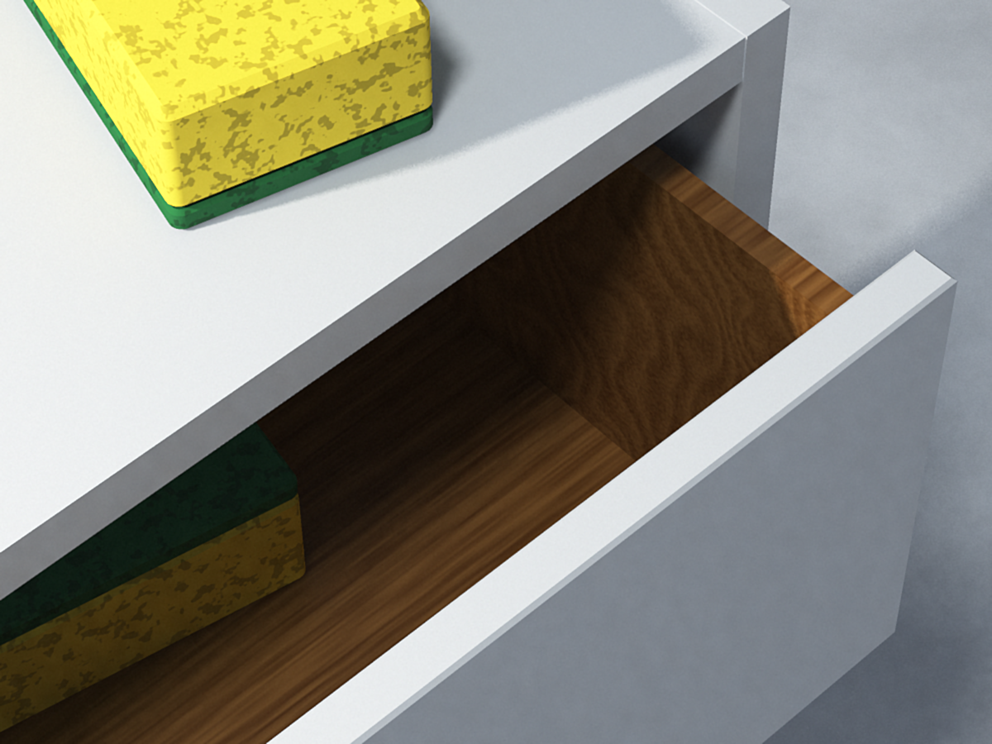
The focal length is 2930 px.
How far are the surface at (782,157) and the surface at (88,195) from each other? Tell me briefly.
It comes to 67.0 cm.
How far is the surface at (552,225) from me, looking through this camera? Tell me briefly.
Roughly 71.1 cm from the viewpoint.
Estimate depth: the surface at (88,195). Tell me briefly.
Roughly 60.6 cm.
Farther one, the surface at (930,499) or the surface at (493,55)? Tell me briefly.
the surface at (930,499)
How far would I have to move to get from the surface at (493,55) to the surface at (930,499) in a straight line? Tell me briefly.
~53.8 cm
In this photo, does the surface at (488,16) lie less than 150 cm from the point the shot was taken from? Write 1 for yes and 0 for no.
1
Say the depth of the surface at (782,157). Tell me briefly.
The depth is 124.2 cm.
